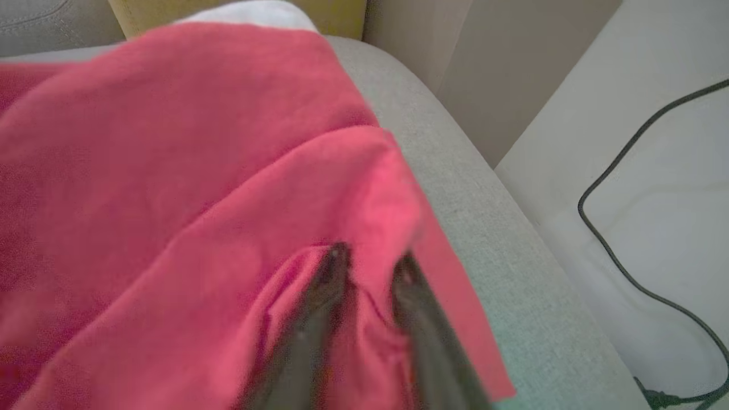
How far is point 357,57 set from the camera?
276 mm

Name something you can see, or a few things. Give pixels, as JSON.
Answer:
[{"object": "garment", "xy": [199, 171]}, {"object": "black cable", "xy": [605, 245]}]

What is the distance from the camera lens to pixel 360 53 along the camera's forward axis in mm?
283

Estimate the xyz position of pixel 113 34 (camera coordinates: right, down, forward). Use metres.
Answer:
(-0.321, -0.247, 0.338)

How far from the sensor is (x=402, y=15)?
34.2 centimetres

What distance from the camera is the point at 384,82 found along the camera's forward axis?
255 millimetres

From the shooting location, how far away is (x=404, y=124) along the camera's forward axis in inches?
8.65

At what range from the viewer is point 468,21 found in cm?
27.0

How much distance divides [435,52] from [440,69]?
19mm

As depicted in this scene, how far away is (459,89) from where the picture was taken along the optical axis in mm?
333

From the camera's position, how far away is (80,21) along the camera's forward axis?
31.0 cm

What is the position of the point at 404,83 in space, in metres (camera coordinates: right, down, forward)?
(0.037, -0.135, 0.261)
